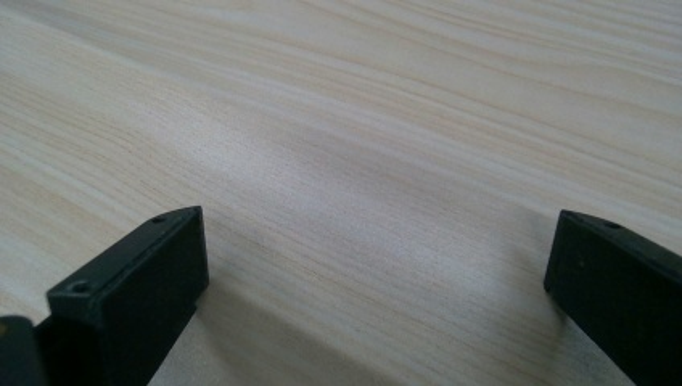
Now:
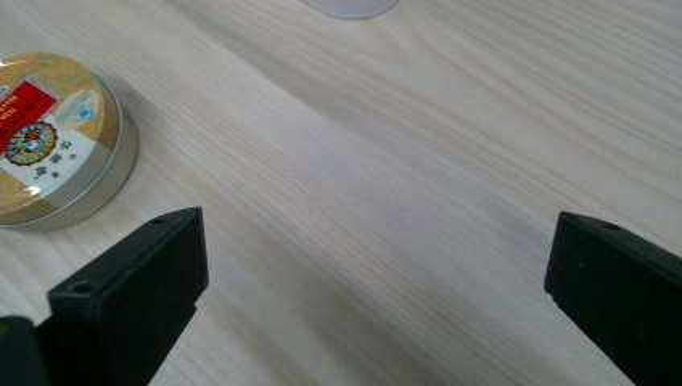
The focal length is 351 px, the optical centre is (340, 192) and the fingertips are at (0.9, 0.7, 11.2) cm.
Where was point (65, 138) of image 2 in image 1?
out of view
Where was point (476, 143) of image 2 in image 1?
[334, 68]
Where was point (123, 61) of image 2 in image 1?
out of view
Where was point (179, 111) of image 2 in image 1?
out of view
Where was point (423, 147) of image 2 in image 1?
[273, 81]
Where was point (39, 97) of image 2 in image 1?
out of view
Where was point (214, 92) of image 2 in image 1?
[19, 65]
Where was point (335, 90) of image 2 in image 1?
[169, 44]
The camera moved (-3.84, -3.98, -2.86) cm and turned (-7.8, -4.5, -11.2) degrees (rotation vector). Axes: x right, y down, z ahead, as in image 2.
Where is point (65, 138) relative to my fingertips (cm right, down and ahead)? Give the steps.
Match in image 1: out of view, so can't triangulate
Estimated depth ≈ 12.7 cm
Right of the camera ≈ -10.1 cm
Down from the camera ≈ -2.0 cm
From the fingertips = (right, down, depth) - fingertips = (-10.1, -2.0, 12.7) - (0.9, 0.7, 11.2) = (-11.0, -2.7, 1.5) cm
Between the fingers? no
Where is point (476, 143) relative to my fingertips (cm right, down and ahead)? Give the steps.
Match in image 1: (334, 68)
Lens distortion: small
Without the rotation = (334, 68) rotated by (7.8, 4.5, 11.2) degrees = (393, 15)
Parallax in y = 15 - 143 = -128 px
Pixels from centre = 15 - 192 = -177 px
Depth = (focal length · move down - pixels from centre · move ahead) / parallax = (351 · (-3.98) - (-177) · (-2.86)) / (-128) = (-1396.98 - 506.22) / (-128) = -1903.2 / (-128) = 14.9 cm
Right of the camera = (x - centre x) · depth / focal length = (476 - 340) · 14.9 / 351 = 5.8 cm
Down from the camera = (y - centre y) · depth / focal length = (143 - 192) · 14.9 / 351 = -2.1 cm
From the fingertips = (right, down, depth) - fingertips = (5.8, -2.1, 14.9) - (0.9, 0.7, 11.2) = (4.9, -2.8, 3.7) cm
Between the fingers? no
